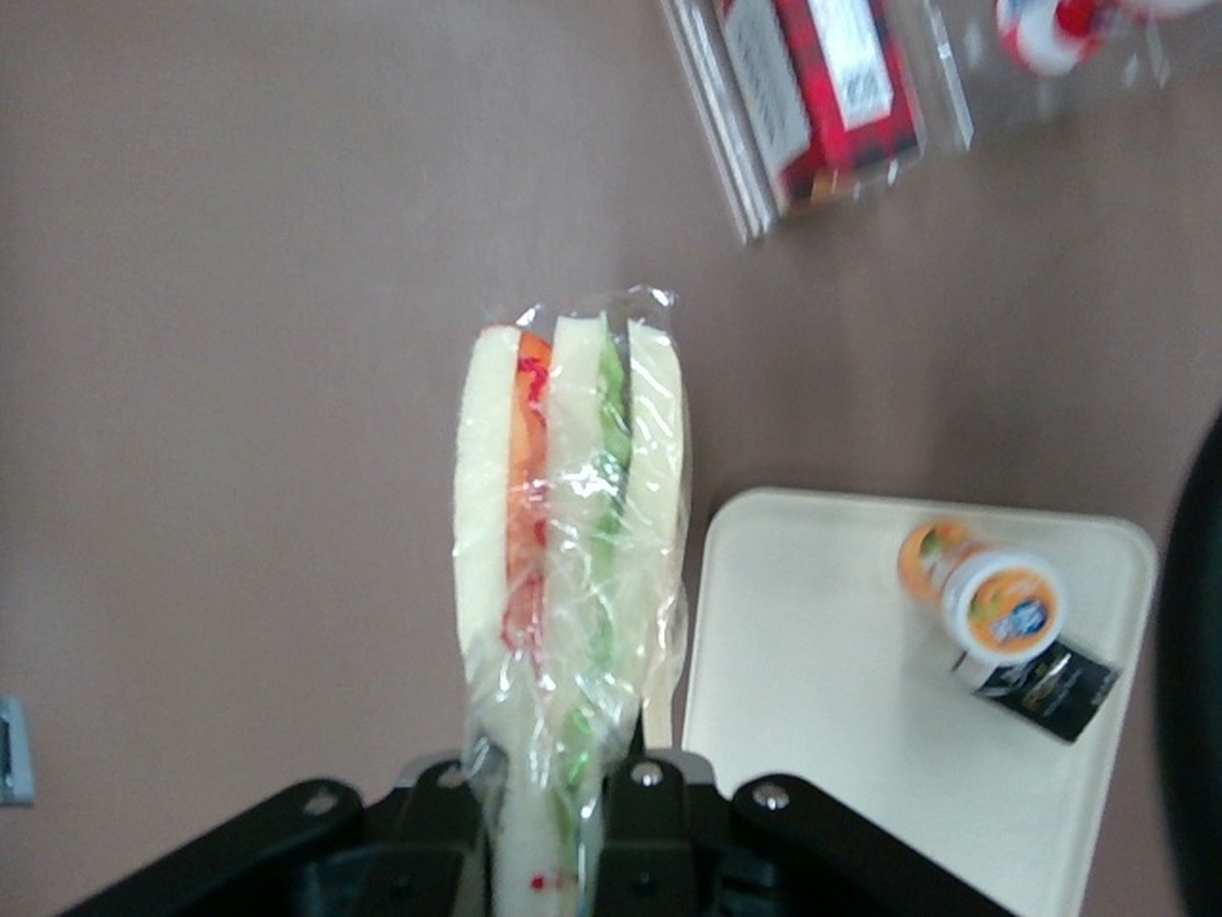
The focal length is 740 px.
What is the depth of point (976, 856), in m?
0.464
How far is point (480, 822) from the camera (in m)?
0.104
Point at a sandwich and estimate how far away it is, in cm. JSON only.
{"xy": [566, 554], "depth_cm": 14.0}
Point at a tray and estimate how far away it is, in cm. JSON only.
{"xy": [823, 747], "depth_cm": 45.0}
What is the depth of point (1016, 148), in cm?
39.2
